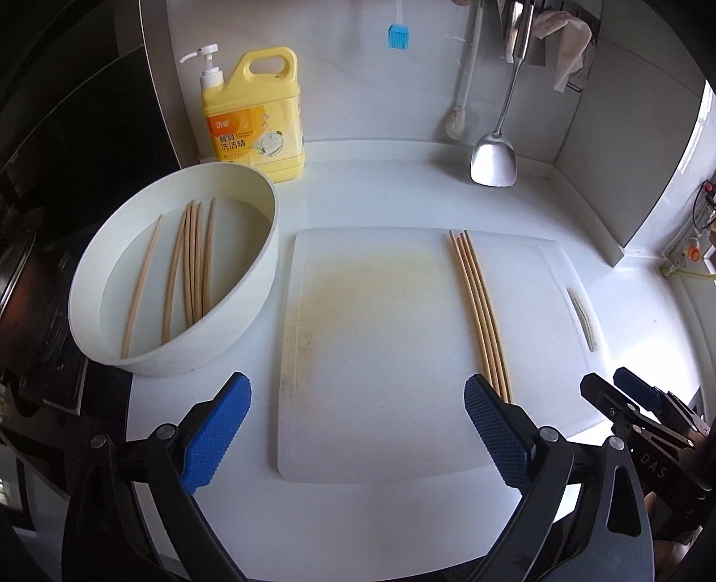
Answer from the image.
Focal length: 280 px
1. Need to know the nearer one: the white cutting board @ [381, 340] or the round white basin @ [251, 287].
round white basin
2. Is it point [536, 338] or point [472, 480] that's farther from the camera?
point [536, 338]
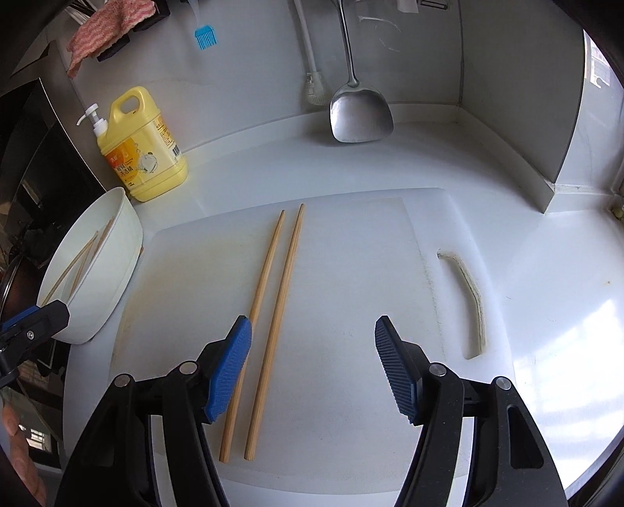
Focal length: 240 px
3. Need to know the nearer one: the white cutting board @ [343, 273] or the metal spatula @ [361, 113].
white cutting board
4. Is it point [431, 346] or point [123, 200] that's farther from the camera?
point [123, 200]
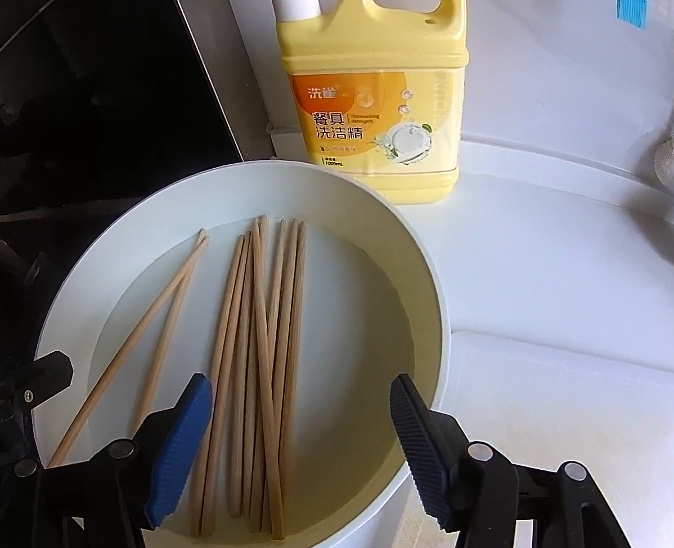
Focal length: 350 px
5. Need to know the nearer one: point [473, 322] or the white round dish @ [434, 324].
white round dish @ [434, 324]
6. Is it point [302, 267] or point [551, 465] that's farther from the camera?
point [302, 267]
